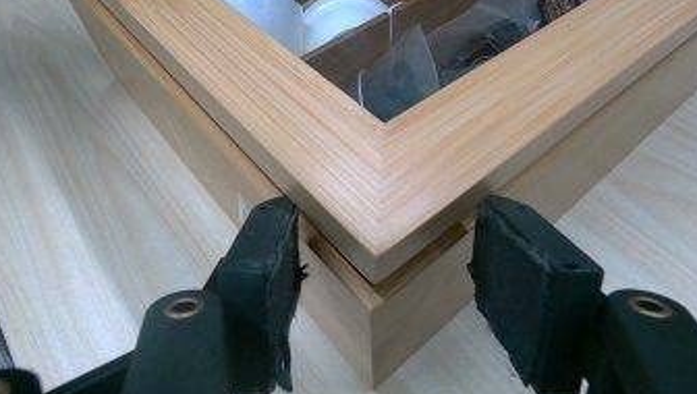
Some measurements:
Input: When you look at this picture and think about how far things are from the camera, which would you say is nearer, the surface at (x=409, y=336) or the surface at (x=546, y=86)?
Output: The surface at (x=546, y=86).
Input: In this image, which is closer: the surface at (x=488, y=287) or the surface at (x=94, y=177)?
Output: The surface at (x=488, y=287).
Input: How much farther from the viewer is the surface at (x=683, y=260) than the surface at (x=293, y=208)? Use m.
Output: 0.089 m.
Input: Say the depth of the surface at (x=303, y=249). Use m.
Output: 0.101 m.
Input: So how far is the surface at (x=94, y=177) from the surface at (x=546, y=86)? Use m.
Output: 0.209 m.
